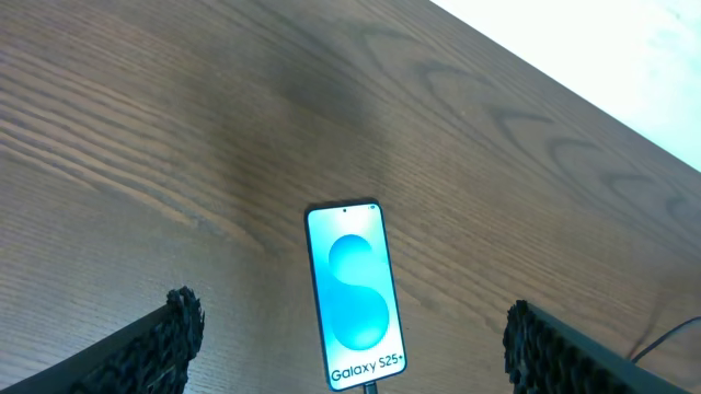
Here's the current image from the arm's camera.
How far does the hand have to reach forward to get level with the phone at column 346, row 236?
Still 206 millimetres.
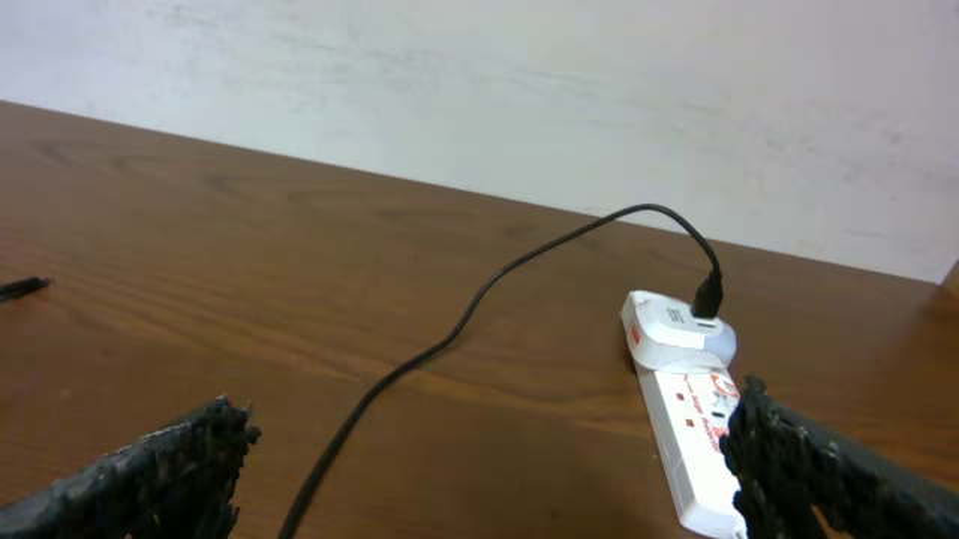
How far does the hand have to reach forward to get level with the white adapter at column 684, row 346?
Still 206 millimetres.
